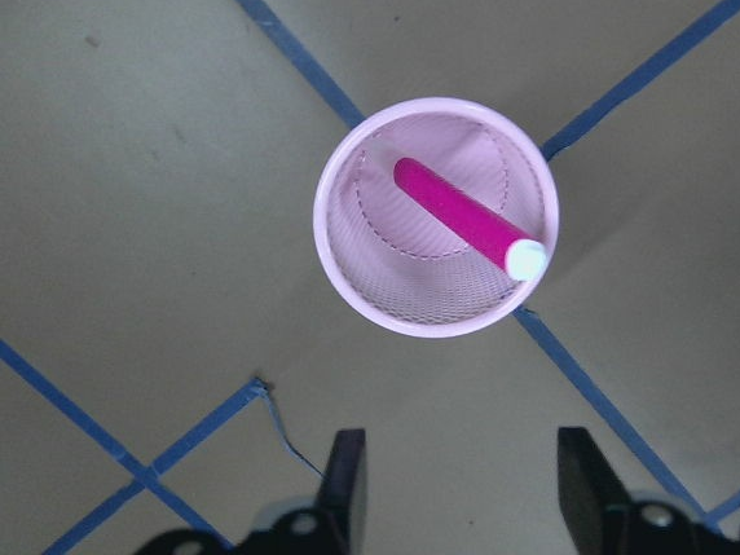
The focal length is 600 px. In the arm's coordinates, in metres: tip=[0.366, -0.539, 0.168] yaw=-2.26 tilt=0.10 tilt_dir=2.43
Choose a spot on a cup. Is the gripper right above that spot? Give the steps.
Cup: at (390, 303)
Spot straight below the gripper: (439, 283)
Offset right in the picture ≈ -0.023 m
Offset up in the picture ≈ 0.015 m (as if seen from straight overhead; perspective puts the point's pixel below the landing spot)
Picture right, in the arm's axes = (cos(yaw), sin(yaw)) = (cos(-2.26), sin(-2.26)) = (-0.636, -0.772)
Picture up, in the arm's axes = (-sin(yaw), cos(yaw)) = (0.772, -0.636)
Move = offset right · picture right + offset up · picture up = -0.023 · (-0.636, -0.772) + 0.015 · (0.772, -0.636) = (0.026, 0.008) m
Goal = tip + move = (0.366, -0.539) + (0.026, 0.008) = (0.392, -0.531) m
Distance to move = √(0.026² + 0.008²) = 0.027 m
Lined up (within 0.02 m)? 0.027 ≥ 0.02, so no
